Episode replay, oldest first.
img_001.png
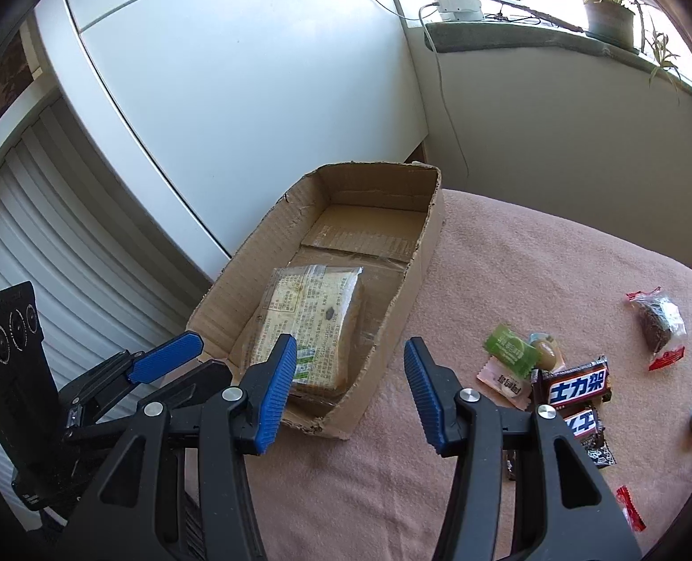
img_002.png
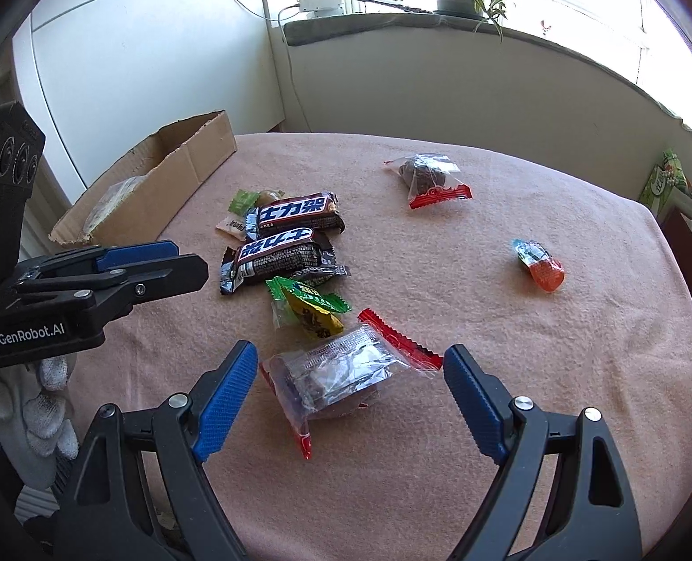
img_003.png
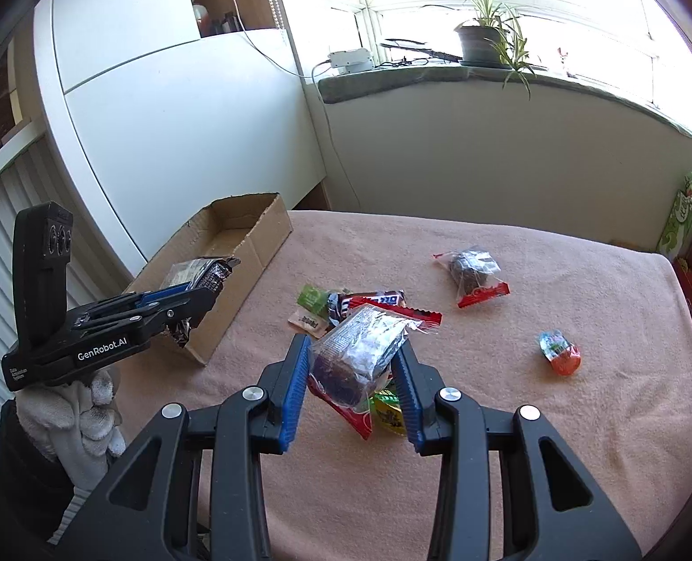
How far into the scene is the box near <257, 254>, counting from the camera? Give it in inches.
~13.1 inches
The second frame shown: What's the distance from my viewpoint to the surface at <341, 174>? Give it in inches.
~10.2 inches
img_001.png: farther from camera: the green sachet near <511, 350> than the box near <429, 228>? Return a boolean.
False
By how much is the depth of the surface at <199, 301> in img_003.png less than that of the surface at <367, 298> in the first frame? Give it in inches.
3.1 inches
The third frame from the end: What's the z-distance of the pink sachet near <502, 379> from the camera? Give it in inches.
~6.8 inches
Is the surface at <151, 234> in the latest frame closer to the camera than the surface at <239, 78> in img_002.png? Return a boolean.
True
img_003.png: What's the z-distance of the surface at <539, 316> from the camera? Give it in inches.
~8.5 inches
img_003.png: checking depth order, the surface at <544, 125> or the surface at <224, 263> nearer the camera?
The surface at <224, 263>
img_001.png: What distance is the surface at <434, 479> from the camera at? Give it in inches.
~5.7 inches
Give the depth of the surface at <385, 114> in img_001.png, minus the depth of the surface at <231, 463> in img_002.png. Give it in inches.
15.5 inches
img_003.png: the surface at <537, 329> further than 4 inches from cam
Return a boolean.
True
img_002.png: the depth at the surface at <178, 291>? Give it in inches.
~4.6 inches
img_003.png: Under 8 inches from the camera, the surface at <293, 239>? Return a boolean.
False
